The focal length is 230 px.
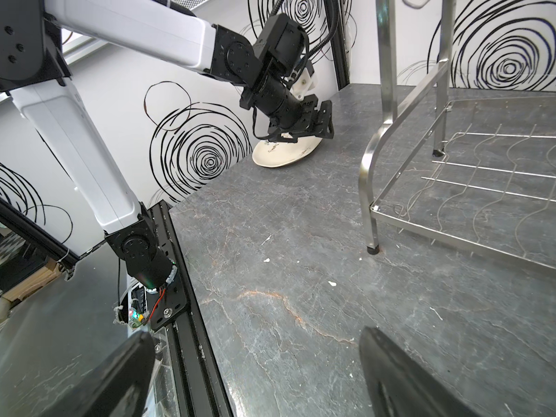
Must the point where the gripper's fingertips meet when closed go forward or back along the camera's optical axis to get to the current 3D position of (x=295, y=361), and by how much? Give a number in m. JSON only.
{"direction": "forward", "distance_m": 0.190}

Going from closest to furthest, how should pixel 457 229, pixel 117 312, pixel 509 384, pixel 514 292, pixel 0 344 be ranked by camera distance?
pixel 509 384 → pixel 514 292 → pixel 457 229 → pixel 117 312 → pixel 0 344

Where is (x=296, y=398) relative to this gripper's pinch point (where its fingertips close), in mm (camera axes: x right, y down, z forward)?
(29, 145, 164)

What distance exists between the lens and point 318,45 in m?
0.69

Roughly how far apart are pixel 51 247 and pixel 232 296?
22.49 inches

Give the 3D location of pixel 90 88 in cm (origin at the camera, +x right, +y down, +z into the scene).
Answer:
(-44.6, -26.7, 50.8)

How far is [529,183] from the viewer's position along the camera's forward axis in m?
0.35

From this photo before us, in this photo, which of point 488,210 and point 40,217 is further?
point 40,217

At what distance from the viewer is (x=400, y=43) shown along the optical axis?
0.66 m

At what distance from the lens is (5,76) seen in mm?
207

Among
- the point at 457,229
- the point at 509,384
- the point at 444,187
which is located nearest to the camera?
the point at 509,384

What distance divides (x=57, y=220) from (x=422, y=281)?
0.82 metres

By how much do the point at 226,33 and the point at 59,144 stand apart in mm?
254

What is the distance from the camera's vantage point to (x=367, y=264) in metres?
0.34

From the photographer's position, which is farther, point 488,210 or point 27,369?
point 27,369

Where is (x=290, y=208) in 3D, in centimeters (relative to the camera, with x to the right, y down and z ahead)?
(2.2, 0.1, 47.4)

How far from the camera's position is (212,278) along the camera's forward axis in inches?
16.32

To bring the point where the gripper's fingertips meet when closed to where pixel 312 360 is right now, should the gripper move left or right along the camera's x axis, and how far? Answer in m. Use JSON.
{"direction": "right", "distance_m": 0.049}

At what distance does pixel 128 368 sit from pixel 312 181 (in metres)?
0.47

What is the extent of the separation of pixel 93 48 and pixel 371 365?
0.69 metres

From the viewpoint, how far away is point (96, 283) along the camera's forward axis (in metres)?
0.51

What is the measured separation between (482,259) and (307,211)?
0.813 ft

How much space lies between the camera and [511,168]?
1.238ft

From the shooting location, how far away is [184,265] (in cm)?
46.2

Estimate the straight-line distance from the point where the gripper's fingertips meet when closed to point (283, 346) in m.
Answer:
0.24

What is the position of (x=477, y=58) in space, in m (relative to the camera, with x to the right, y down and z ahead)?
(0.436, -0.311, 0.558)

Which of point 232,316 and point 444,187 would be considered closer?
point 232,316
